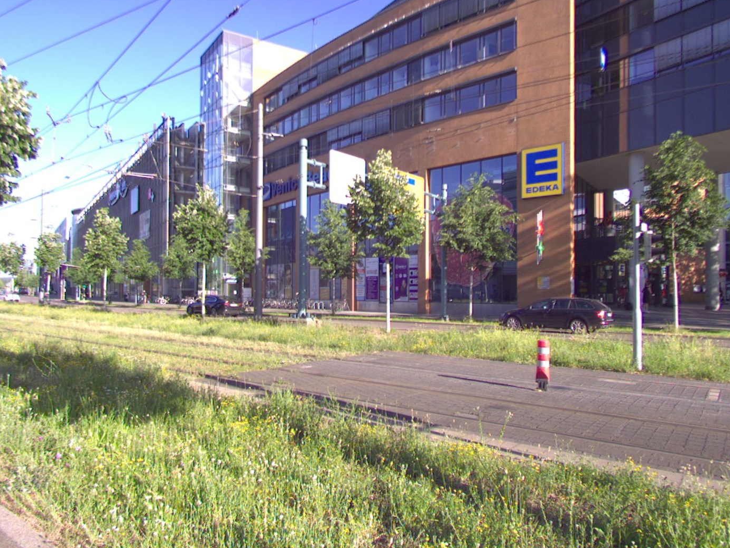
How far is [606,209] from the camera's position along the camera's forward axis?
4475 centimetres

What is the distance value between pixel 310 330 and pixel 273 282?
35.1 meters

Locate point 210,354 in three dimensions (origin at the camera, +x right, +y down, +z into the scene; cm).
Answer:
(-412, 209, 1379)

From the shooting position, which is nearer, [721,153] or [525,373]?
[525,373]

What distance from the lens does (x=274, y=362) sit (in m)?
12.3

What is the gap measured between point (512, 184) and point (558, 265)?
8406 millimetres

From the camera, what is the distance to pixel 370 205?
17320 millimetres

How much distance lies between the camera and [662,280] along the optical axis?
127 feet

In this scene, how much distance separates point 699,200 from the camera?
75.0 feet

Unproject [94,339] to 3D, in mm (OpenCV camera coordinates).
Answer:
(-9581, 2258, 18050)

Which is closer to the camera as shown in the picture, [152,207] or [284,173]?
[284,173]

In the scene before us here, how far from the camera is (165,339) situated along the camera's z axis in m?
18.0

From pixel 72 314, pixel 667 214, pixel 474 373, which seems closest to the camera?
pixel 474 373

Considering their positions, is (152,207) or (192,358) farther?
(152,207)

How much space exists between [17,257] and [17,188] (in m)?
45.3

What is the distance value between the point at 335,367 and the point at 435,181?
30.5 metres

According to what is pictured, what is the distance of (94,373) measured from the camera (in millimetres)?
9128

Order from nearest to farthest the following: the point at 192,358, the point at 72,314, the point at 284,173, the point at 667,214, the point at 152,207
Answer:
the point at 192,358 → the point at 667,214 → the point at 72,314 → the point at 284,173 → the point at 152,207

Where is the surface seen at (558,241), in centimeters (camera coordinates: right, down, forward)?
(1168, -188, 3283)

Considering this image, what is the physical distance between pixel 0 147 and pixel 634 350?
13707 mm

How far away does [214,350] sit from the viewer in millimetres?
15048

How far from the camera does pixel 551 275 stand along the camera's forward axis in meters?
33.1

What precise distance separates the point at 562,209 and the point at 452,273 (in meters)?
8.50
